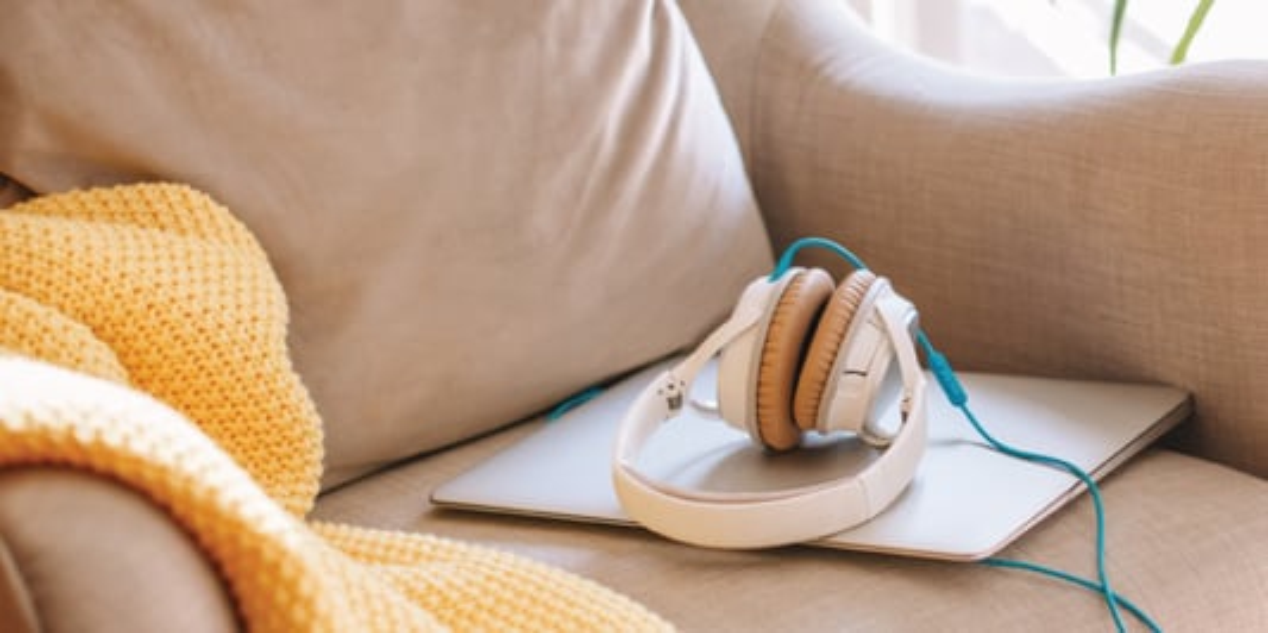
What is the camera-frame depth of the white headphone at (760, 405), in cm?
139.6
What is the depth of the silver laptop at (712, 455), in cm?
144.3
